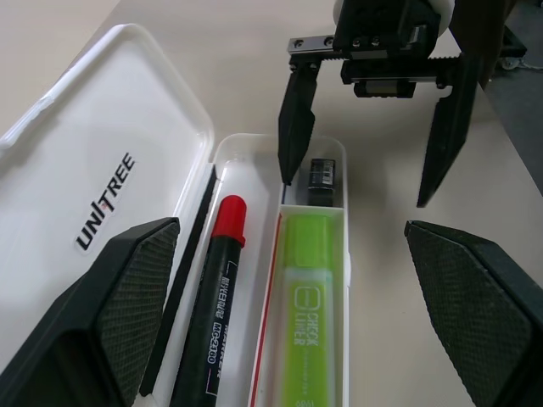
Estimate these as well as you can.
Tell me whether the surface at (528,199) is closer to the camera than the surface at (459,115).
No.
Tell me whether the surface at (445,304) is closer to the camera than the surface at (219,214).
Yes.
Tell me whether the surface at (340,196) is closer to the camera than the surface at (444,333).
No.
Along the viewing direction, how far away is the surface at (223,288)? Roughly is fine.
~16 cm.
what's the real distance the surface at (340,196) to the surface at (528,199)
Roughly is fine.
~11 cm.
